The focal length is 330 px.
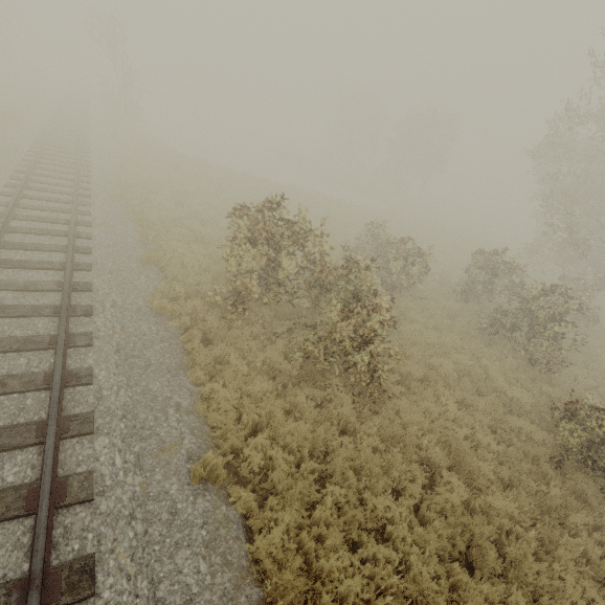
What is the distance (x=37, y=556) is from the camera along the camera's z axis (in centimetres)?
343

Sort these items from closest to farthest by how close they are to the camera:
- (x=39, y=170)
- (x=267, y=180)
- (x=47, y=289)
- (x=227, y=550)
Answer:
(x=227, y=550) < (x=47, y=289) < (x=39, y=170) < (x=267, y=180)

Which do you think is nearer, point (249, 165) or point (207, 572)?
point (207, 572)

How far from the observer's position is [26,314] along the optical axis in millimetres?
6658

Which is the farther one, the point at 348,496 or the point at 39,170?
the point at 39,170

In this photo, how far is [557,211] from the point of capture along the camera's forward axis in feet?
63.4

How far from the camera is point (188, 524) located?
14.3 ft

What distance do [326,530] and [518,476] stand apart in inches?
192

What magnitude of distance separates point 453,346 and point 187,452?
9.45 meters

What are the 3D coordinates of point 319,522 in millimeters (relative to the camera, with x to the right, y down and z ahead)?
(282, 3477, 5226)

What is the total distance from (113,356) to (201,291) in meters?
4.26

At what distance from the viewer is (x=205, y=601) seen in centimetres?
375

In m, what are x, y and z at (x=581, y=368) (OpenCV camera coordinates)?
(10.70, 2.55, 12.54)

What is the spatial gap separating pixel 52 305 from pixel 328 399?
615 centimetres

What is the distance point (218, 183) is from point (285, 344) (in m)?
17.2

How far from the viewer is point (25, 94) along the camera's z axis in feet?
106

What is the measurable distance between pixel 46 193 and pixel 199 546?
1340 centimetres

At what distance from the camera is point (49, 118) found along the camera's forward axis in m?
24.1

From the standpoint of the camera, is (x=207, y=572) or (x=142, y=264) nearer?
(x=207, y=572)

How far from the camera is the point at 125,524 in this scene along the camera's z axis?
410 cm

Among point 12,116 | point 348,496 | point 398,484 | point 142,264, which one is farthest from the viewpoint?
point 12,116
